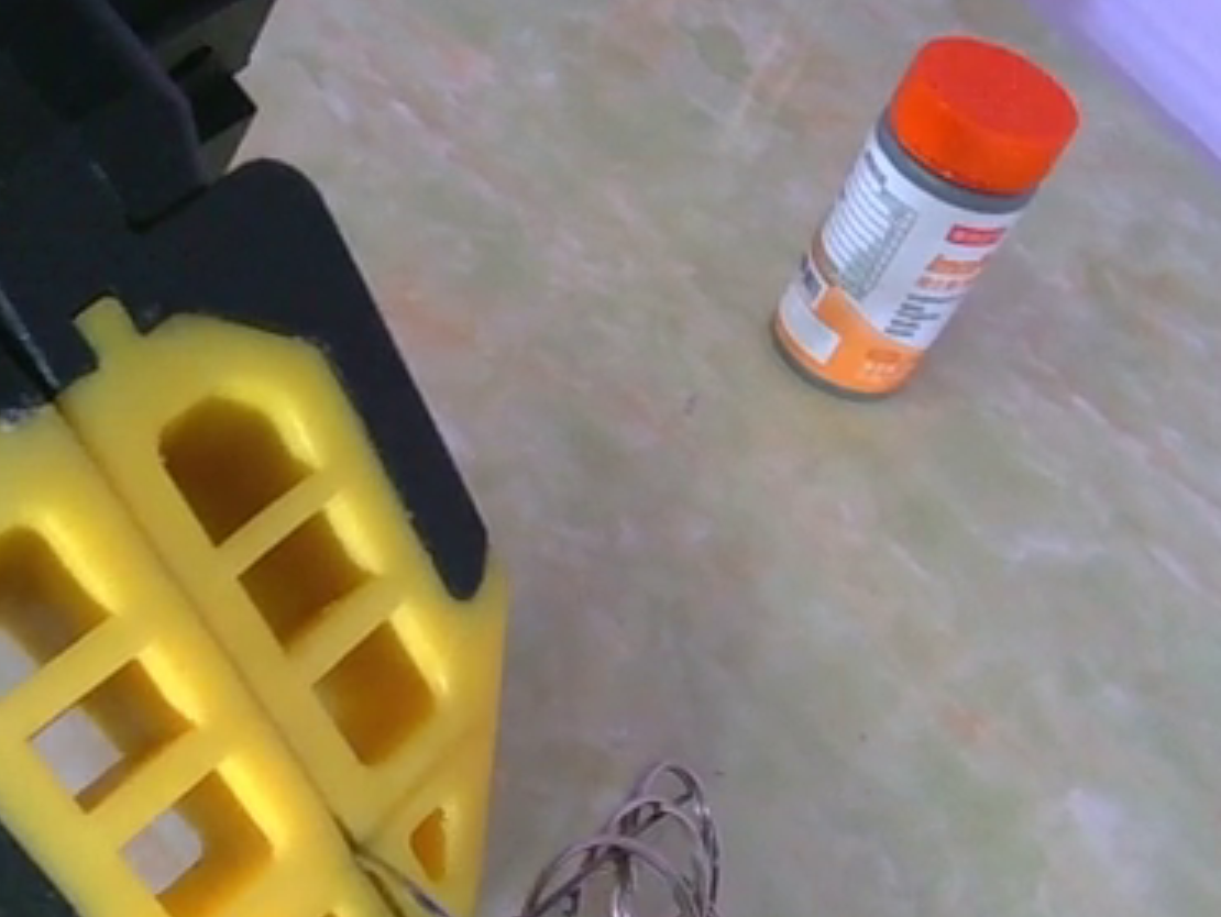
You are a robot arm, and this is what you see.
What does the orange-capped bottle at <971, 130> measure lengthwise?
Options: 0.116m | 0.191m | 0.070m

0.116m

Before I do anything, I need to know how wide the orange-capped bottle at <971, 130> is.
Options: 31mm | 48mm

48mm

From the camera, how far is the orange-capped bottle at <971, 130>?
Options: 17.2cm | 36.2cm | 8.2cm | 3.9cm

36.2cm

